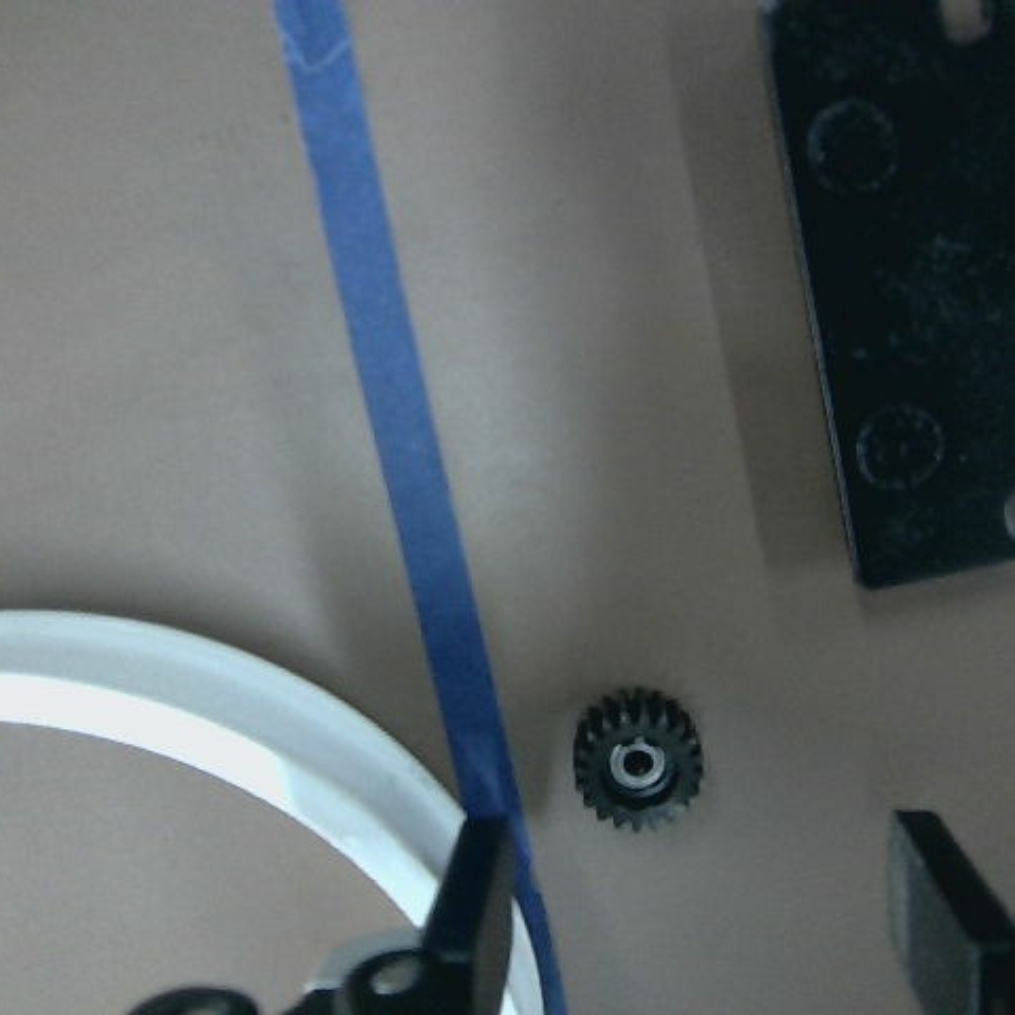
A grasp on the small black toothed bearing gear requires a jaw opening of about 2 cm.
